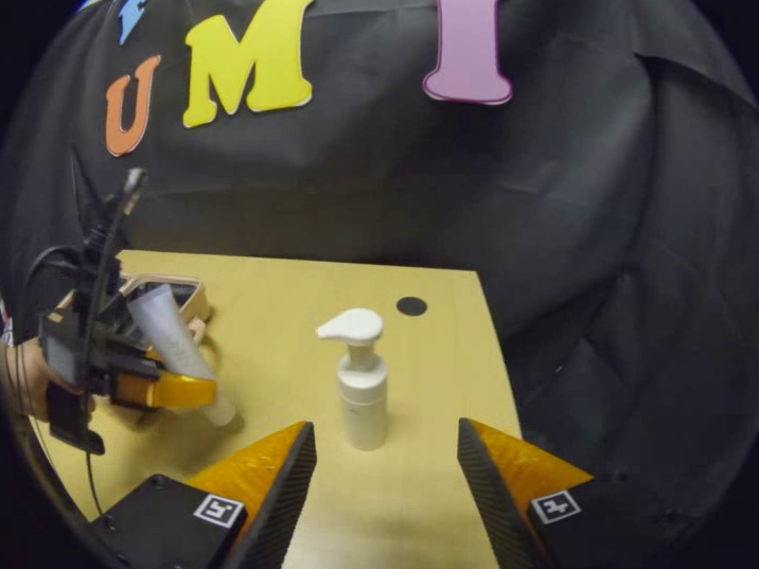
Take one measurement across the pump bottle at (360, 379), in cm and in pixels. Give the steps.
Real size ~ 4.6 cm
Endpoints: (338, 386), (388, 371)
Apparent size = sqrt((388 - 338)**2 + (386 - 371)**2) = 52 px
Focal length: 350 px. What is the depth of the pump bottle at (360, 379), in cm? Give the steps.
Depth = focal length * real size / apparent size = 350 * 4.6 / 52 = 31.0 cm
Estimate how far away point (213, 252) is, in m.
0.812
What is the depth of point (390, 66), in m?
0.496
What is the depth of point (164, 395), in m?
0.236
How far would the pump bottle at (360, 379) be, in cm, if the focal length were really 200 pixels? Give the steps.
Depth = focal length * real size / apparent size = 200 * 4.6 / 52 = 17.7 cm
